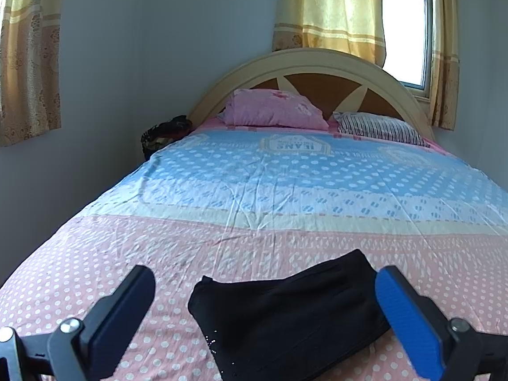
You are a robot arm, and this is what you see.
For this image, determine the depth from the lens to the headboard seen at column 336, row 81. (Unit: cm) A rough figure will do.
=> 181 cm
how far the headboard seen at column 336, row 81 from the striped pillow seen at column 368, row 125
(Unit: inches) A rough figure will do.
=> 17 in
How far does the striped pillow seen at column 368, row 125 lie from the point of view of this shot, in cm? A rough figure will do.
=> 163 cm
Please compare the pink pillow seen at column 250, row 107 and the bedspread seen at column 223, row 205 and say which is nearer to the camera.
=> the bedspread
